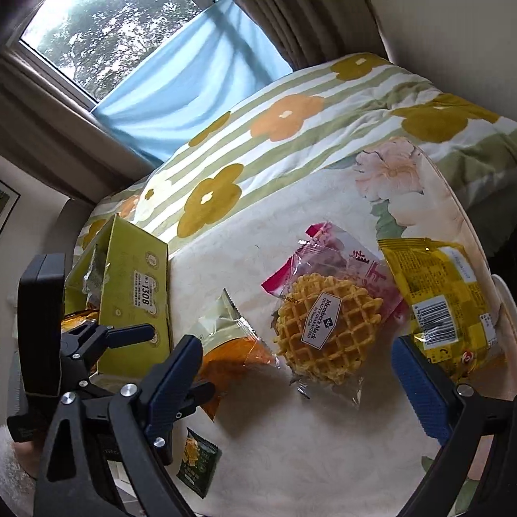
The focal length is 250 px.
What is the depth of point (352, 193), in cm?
27.0
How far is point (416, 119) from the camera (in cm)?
42.0
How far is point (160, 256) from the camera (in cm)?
36.4
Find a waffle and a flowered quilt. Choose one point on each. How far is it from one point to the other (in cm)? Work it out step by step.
Waffle: pixel (326, 325), depth ≈ 17.6 cm
Flowered quilt: pixel (278, 131), depth ≈ 72.0 cm
Gap in the image plane ≈ 51.6 cm
Depth gap = 72.0 - 17.6 = 54.4 cm
Distance = √(gap in the image plane² + depth gap²) = √(51.6² + 54.4²) = 75.0 cm
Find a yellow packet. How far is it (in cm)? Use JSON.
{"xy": [442, 294], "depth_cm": 14.3}
